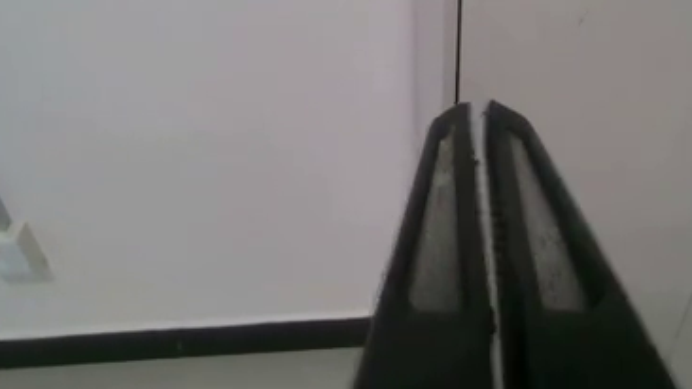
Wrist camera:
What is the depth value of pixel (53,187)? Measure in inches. Around 32.8 in.
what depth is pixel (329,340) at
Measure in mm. Around 995 mm.
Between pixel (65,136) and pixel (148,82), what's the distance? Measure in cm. Around 13.3 cm.
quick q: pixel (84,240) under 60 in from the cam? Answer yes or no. Yes.
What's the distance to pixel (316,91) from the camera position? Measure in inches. Around 28.8 in.
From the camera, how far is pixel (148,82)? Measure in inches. Around 28.8 in.
